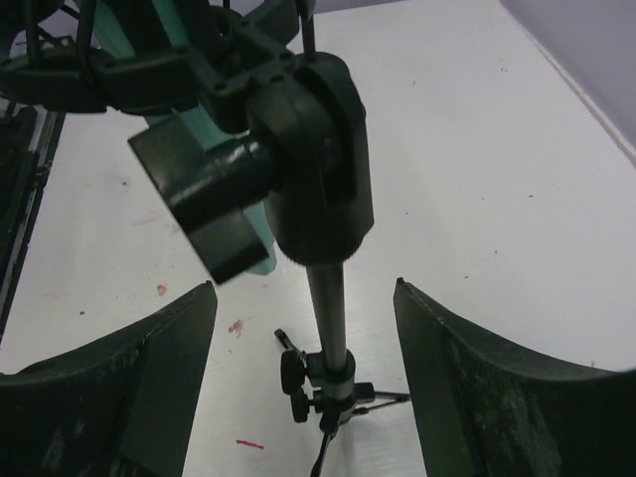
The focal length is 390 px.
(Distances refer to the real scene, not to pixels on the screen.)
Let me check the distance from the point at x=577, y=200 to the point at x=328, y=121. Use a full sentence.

distance from the point at x=577, y=200 to the point at x=328, y=121 is roughly 46.6 cm

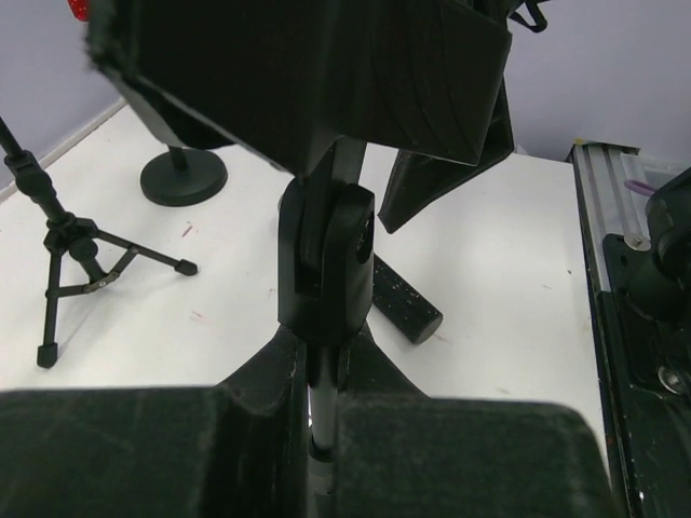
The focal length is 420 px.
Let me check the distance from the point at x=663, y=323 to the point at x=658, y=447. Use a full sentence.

distance from the point at x=663, y=323 to the point at x=658, y=447 is roughly 12.8 cm

